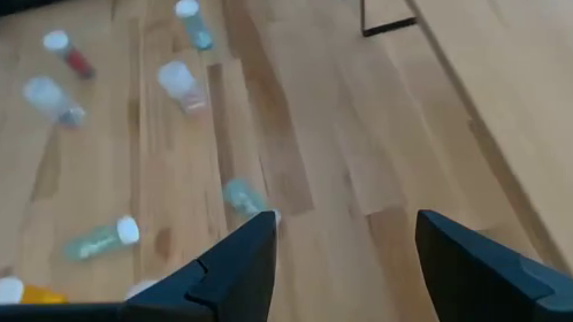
[INFO] fingertips → the white cap @ (129, 235): 31.6 cm
